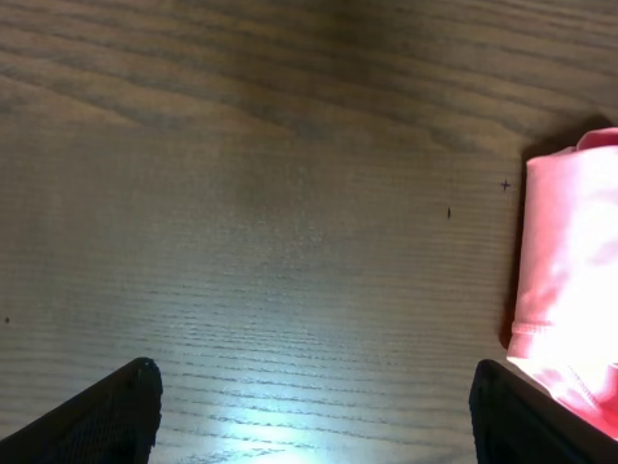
(1) Quick one: depth of the point at x=140, y=367 (inches)? Round it. Answer in JSON.
Solution: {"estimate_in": 4}
(2) what is distance of the point at x=583, y=344 to the camera
Give it in inches. Round it. Answer in JSON.
Solution: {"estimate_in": 9}
(3) Hey, which is nearer the camera, the point at x=566, y=442 or the point at x=371, y=143? Answer in JSON.
Solution: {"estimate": "point at x=566, y=442"}
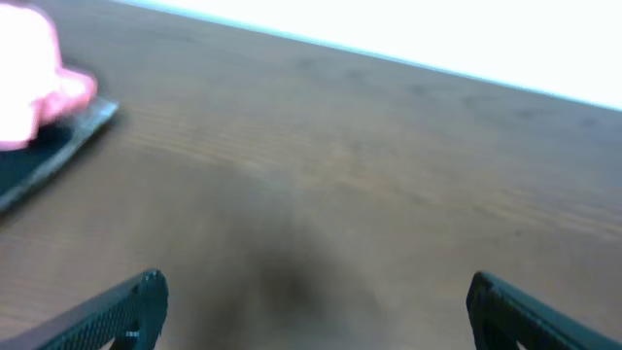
(4) Quick one: depth of the point at x=105, y=250 (inches)? Round it. Answer in JSON.
Solution: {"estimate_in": 10}
(5) what is distance of the point at x=414, y=95 to the camera
Give it in inches. Round it. Answer in JSON.
Solution: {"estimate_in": 20}
(6) Hey, which is nearer the camera, the point at x=498, y=98 or the point at x=199, y=256? Answer in JSON.
Solution: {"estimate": "point at x=199, y=256"}
